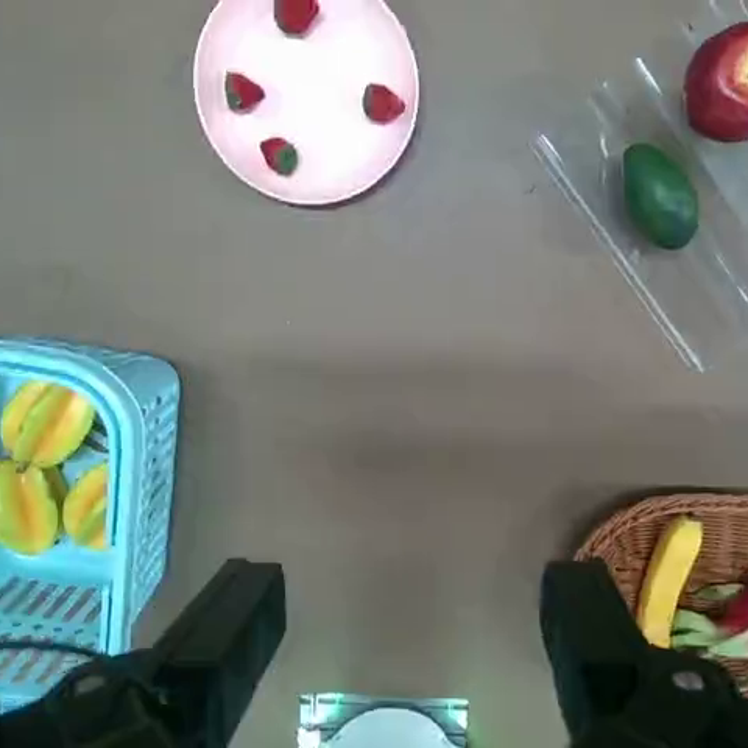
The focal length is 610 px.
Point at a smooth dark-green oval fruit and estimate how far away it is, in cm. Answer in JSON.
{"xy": [661, 198], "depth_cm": 51.1}
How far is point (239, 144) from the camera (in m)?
0.552
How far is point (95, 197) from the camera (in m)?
0.567
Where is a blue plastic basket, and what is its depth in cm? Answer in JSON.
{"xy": [75, 596], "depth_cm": 61.3}
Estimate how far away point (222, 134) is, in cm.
54.8
